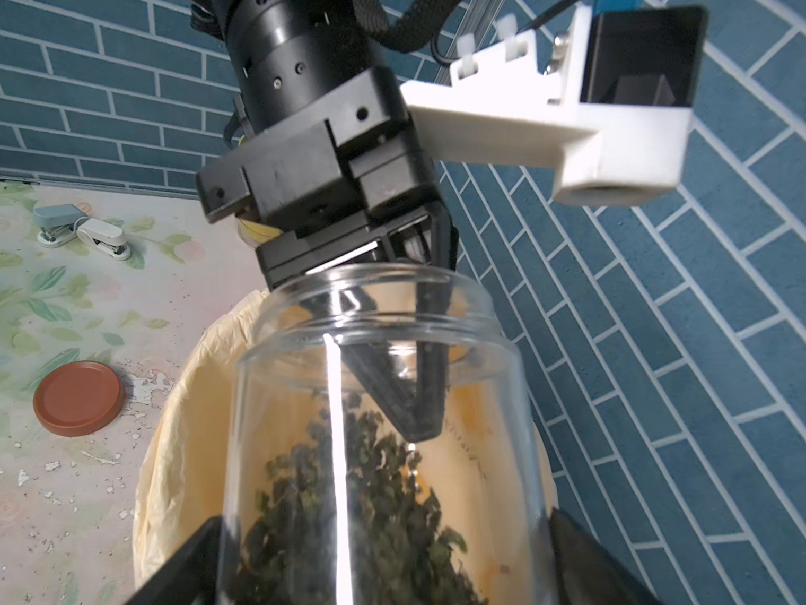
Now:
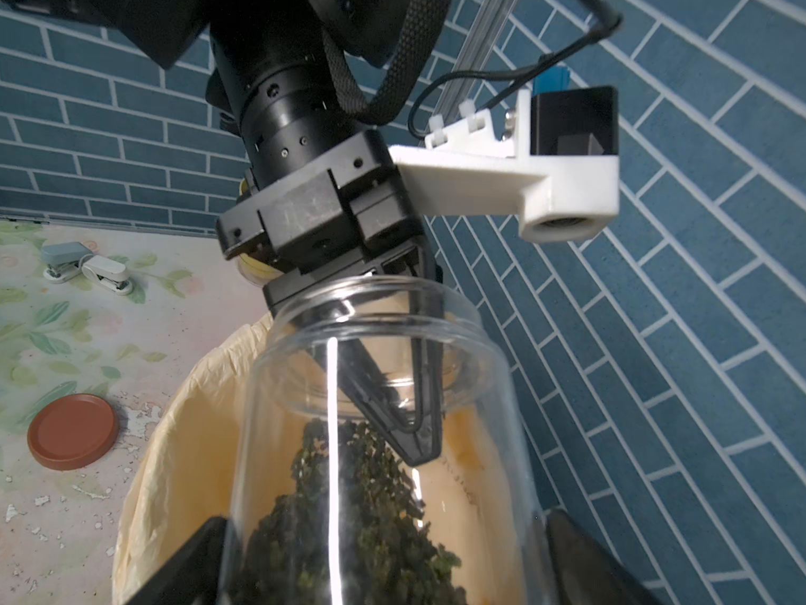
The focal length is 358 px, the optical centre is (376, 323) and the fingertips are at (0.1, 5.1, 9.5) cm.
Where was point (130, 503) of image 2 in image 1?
[146, 472]
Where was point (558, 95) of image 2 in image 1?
[627, 18]
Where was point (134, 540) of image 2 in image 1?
[152, 509]
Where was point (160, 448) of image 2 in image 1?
[174, 417]
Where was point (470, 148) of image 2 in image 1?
[505, 85]
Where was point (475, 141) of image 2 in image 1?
[512, 74]
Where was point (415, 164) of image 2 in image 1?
[435, 108]
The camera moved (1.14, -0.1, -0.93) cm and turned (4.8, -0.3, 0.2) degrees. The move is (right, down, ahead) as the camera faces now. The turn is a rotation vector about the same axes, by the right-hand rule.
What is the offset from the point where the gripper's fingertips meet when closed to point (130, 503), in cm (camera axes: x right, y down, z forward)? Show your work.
Match in image 1: (146, 472)
Lens distortion: small
Corrected for the turn = (146, 472) rotated by (-4.8, 0.3, -0.2) degrees = (140, 509)
Parallax in x = 140 - 130 = 10 px
Pixels from centre = 140 - 376 = -236 px
Depth = (focal length × move right - pixels from centre × move ahead) / parallax = (358 × 1.14 - (-236) × (-0.93)) / 10 = (408.12 - 219.48) / 10 = 188.64 / 10 = 18.9 cm
Right of the camera ≈ -13.1 cm
Down from the camera ≈ 8.9 cm
From the fingertips = (right, down, depth) - fingertips = (-13.1, 8.9, 18.9) - (0.1, 5.1, 9.5) = (-13.2, 3.8, 9.4) cm
Between the fingers? no
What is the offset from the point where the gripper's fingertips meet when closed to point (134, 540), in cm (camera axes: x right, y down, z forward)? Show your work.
Match in image 1: (152, 509)
Lens distortion: small, but non-square pixels can throw off triangulation
Depth by eye ≈ 17.1 cm
Right of the camera ≈ -11.6 cm
Down from the camera ≈ 9.7 cm
From the fingertips = (right, down, depth) - fingertips = (-11.6, 9.7, 17.1) - (0.1, 5.1, 9.5) = (-11.7, 4.6, 7.6) cm
Between the fingers? no
